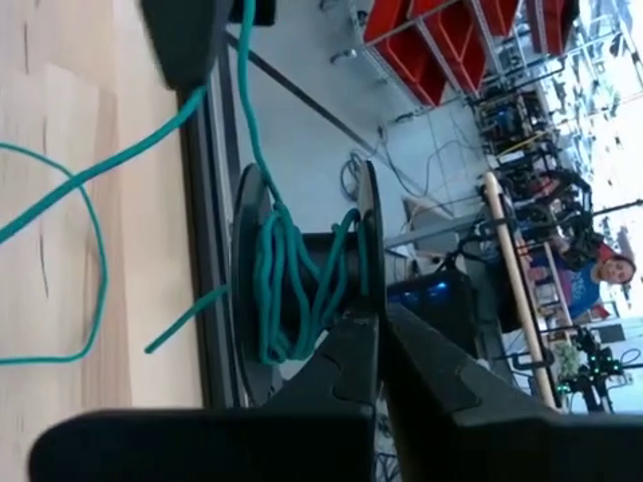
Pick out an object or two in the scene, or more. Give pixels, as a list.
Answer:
- teal-green cord (290,289)

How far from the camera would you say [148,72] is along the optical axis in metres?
0.321

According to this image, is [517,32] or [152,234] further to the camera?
[517,32]

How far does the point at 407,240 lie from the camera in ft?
8.845

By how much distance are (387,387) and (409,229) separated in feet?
10.434

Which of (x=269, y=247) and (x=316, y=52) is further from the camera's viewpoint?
(x=316, y=52)

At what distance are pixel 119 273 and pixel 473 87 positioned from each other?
3512 millimetres

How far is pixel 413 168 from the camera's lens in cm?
370.7

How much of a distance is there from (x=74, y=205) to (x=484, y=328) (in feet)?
7.123

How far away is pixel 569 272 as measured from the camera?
2.087 m

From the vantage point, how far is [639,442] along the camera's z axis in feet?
0.113

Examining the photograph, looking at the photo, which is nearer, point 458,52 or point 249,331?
point 249,331

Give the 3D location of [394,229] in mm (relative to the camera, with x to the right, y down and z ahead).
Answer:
(502, -78, 2955)

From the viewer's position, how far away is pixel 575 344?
78.04 inches

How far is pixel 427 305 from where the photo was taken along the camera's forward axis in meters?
2.263

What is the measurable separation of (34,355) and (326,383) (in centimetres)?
20.3

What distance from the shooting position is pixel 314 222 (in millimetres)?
2033

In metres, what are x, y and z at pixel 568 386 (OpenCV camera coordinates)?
(1.162, 0.683, 1.971)
